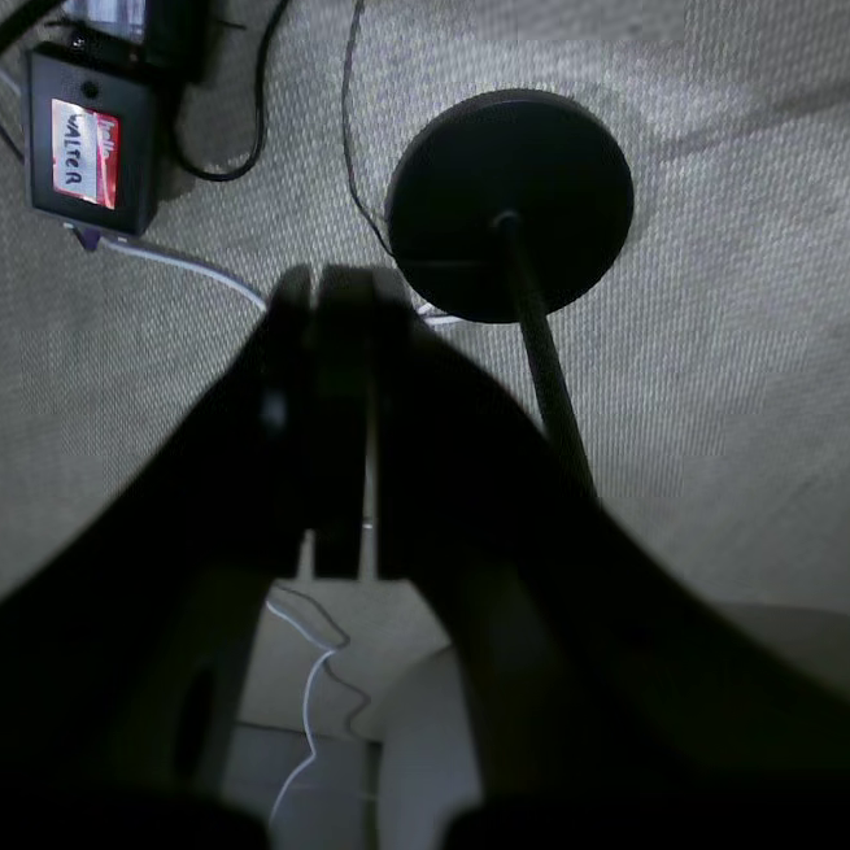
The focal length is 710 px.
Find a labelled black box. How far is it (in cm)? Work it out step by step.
Location: (92, 156)
Endpoints: (92, 62), (92, 226)
Size in the image = 226 − 62 = 164 px
True size ≈ 12.2 cm
Distance = focal length × true size ÷ size in the image = 710 × 12.2 ÷ 164 = 52.8 cm
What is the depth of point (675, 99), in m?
0.547
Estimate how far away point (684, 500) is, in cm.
85.9
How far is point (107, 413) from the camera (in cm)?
81.5
